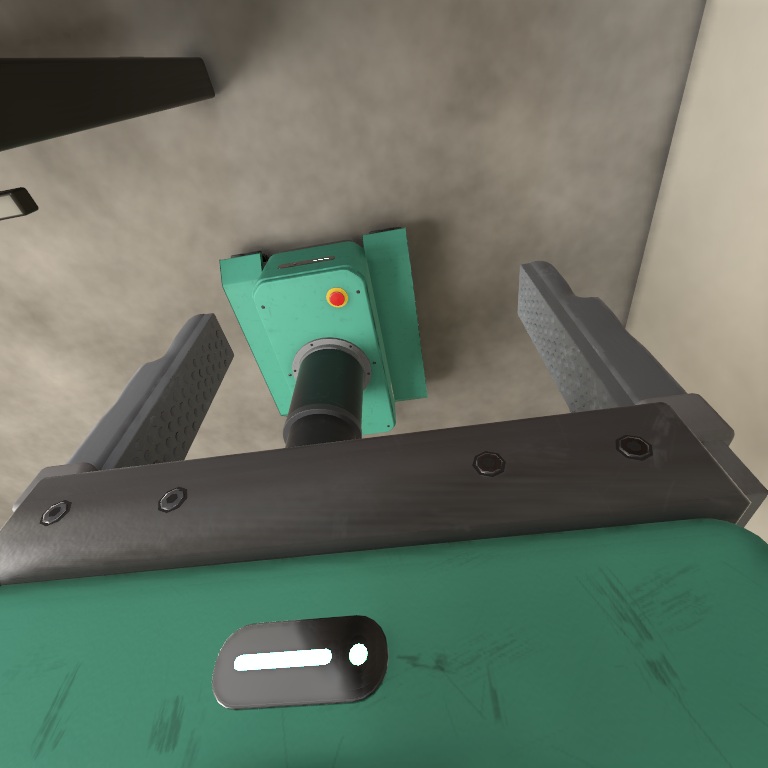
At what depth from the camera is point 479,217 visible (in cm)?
101.3

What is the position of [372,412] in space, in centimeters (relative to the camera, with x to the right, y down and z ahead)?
(-3.2, 7.8, 110.7)

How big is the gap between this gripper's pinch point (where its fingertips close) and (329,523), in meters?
0.104

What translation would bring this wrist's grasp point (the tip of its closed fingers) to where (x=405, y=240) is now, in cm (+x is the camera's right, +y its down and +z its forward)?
(5.7, -30.9, 79.1)

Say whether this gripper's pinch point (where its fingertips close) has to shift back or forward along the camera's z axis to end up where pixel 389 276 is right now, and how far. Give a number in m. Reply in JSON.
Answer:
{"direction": "forward", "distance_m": 0.821}

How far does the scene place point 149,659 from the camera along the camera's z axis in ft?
0.151

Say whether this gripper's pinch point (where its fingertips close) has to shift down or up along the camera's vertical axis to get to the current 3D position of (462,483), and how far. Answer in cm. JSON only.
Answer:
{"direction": "down", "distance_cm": 4.1}

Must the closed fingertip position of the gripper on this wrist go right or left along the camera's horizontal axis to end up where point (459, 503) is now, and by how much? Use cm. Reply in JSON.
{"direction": "right", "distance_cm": 1.7}

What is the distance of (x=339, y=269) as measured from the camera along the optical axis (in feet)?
2.787

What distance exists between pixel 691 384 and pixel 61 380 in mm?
1831

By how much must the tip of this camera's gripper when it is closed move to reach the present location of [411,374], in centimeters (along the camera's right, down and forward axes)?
(8.6, -0.1, 101.1)

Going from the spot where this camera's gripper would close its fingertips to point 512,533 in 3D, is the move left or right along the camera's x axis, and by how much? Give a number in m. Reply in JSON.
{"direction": "right", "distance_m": 0.023}

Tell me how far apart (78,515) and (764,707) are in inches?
3.49

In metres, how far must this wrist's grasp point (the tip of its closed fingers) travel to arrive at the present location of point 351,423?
0.669

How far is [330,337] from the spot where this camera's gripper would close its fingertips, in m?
0.814

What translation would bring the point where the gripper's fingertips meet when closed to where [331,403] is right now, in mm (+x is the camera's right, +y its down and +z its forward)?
(-98, 66, 653)

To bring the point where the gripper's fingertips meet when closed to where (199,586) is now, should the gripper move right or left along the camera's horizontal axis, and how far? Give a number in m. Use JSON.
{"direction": "left", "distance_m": 0.017}

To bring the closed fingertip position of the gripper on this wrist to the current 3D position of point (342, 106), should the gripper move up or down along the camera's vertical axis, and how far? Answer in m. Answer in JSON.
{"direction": "up", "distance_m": 0.570}

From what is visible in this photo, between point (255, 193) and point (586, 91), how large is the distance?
0.766 meters

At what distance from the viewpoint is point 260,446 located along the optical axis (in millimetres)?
1538
